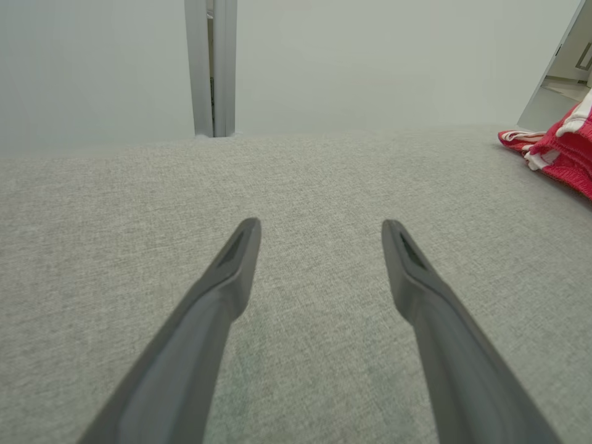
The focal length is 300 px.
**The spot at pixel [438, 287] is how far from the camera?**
0.076 m

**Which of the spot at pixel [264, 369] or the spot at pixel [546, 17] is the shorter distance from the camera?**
the spot at pixel [264, 369]

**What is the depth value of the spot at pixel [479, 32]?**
0.677 m

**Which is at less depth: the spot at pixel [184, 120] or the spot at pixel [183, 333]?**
the spot at pixel [183, 333]

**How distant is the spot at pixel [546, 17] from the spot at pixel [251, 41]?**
0.812 m

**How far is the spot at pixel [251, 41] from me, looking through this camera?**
0.510 m

